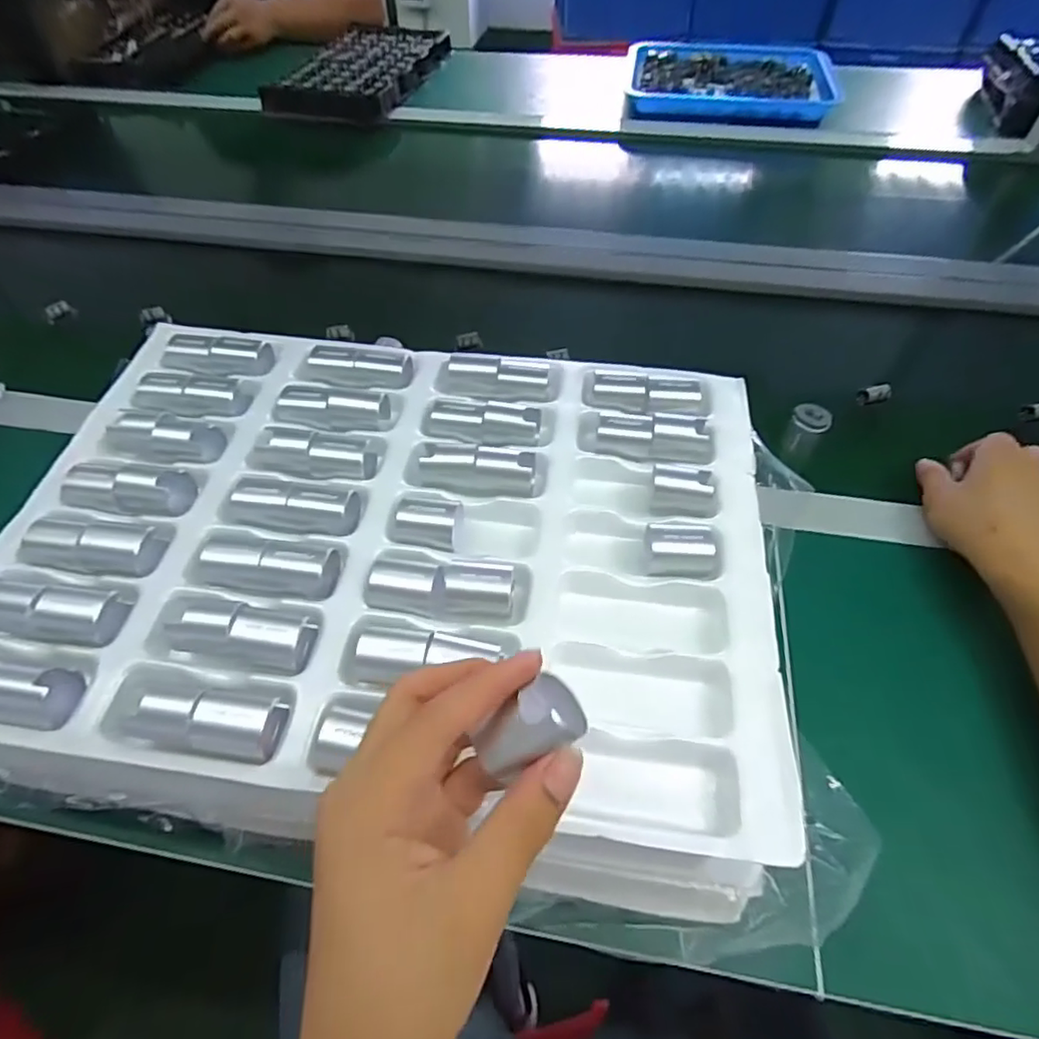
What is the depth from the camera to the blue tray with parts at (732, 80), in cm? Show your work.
Edge pixels: (628, 83), (841, 93)
Actual size parallel to the image plane ≈ 36.0 cm
Size in the image = √((841 − 628)² + (93 − 83)²) = 213 px
Focal length ≈ 600 px
Depth = focal length × actual size ÷ size in the image = 600 × 36.0 ÷ 213 = 101.4 cm
